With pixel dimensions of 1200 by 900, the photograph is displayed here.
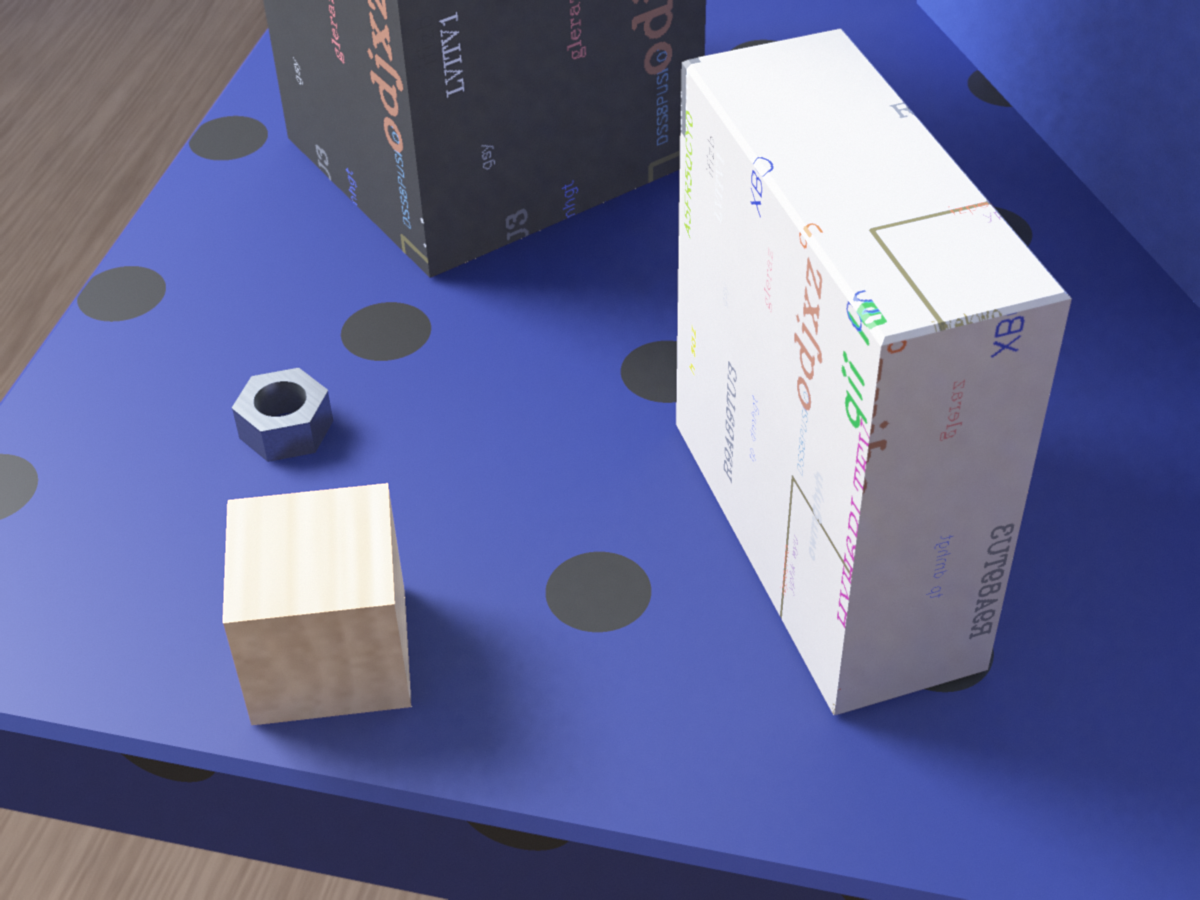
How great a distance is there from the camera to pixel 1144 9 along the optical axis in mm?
345

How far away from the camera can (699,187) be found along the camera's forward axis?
0.915ft

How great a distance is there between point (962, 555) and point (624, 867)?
0.07 m

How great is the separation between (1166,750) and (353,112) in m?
0.21

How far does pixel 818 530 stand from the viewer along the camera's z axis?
0.26 meters

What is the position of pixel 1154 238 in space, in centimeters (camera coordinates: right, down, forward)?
(11.9, -4.5, 36.1)

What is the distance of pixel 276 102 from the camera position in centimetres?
41.4

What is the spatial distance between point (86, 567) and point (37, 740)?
36 mm

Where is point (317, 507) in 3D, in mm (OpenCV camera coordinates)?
(-47, 9, 279)

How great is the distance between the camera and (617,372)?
13.43 inches

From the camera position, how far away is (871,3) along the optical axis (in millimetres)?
442

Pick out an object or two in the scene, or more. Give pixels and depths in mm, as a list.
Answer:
- nut [276, 401]: 332 mm
- box [856, 362]: 231 mm

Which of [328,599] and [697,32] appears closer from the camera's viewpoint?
[328,599]

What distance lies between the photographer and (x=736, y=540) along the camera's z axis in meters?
0.31

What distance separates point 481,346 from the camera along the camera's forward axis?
1.141 feet

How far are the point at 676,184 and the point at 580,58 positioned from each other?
46 mm

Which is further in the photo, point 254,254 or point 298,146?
point 298,146

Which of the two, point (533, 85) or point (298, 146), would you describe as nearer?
point (533, 85)
